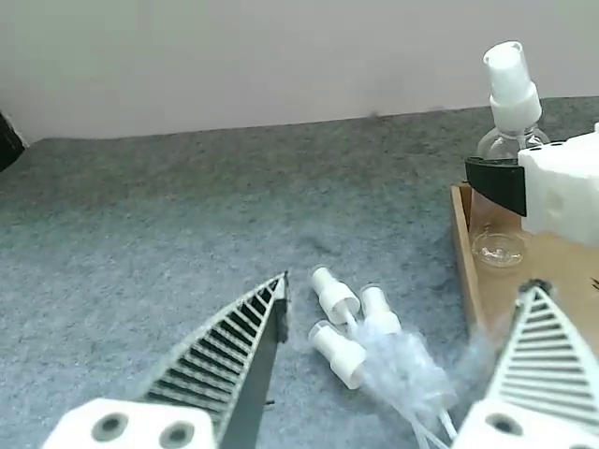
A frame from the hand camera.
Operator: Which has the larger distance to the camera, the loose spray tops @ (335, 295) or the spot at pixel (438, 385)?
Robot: The loose spray tops @ (335, 295).
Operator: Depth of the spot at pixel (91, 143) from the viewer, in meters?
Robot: The spot at pixel (91, 143) sits about 0.514 meters away.
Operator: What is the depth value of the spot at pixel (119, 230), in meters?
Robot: Maybe 0.389 meters.
